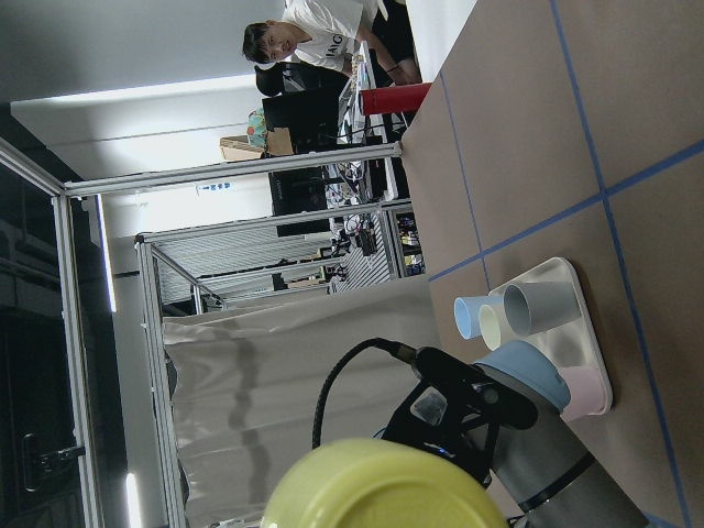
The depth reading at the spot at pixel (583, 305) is 68.3 cm.
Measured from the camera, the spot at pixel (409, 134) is 135.1 cm away.
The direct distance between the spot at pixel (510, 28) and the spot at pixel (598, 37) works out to 21.4 cm.
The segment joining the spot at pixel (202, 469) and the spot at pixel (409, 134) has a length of 134.7 cm.
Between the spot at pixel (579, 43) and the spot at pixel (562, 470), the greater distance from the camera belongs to the spot at pixel (579, 43).
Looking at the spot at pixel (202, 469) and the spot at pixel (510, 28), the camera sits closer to the spot at pixel (510, 28).
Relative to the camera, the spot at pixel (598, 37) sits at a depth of 58.1 cm.
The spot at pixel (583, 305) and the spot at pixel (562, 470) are 29.6 cm apart.
